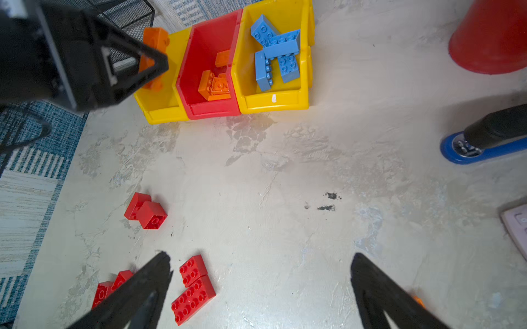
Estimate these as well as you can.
Prompt: The red bin at (x=476, y=41), left or right of the fingertips, and how much (centimeters)? Format: JSON Count right as positive.
Response: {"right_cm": 26.6}

Prompt: How much further along its pointing direction must the tool tip go to reach the level of the red bin at (x=476, y=41) (centimeters)? Format: JSON
Response: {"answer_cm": 19.8}

Prompt: You're looking through the wrist camera. How would you move to aim straight at the yellow bin at (x=289, y=14) (centimeters)? Format: JSON Use signs: + is right and up.
Response: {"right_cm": 5.7, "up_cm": 15.9}

Prompt: How far away along the pointing direction is the yellow bin at (x=289, y=14) from the gripper fingertips (centimeters)? Format: JSON
Response: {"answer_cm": 34.1}

Prompt: Which way in the onboard image, up or down, gets the tool pointing at the red bin at (x=476, y=41)? Format: JSON
Response: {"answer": "up"}

